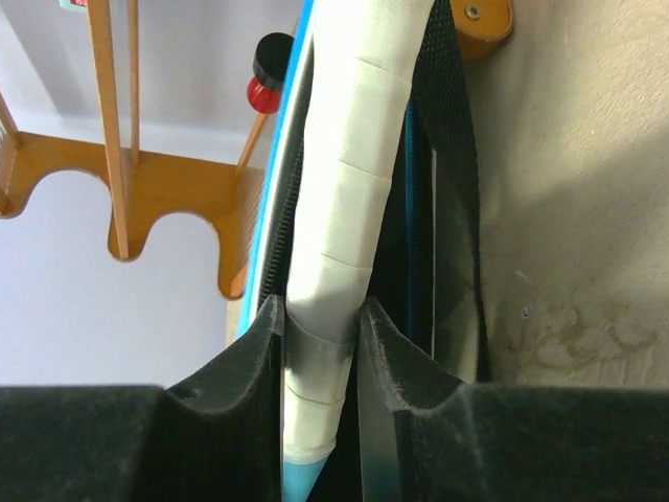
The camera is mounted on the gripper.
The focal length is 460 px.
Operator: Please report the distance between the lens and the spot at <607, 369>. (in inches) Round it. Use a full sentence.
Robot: The estimated depth of the spot at <607, 369> from the camera is 5in.
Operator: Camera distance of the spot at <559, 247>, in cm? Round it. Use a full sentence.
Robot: Along the camera's viewing axis, the spot at <559, 247> is 14cm out.
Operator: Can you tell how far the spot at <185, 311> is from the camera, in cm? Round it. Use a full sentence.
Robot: The distance between the lens and the spot at <185, 311> is 77cm.
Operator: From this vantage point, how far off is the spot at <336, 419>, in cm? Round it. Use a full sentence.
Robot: The spot at <336, 419> lies at roughly 14cm from the camera.
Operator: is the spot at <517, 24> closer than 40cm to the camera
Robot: yep
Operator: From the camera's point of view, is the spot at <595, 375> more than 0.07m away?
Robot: yep
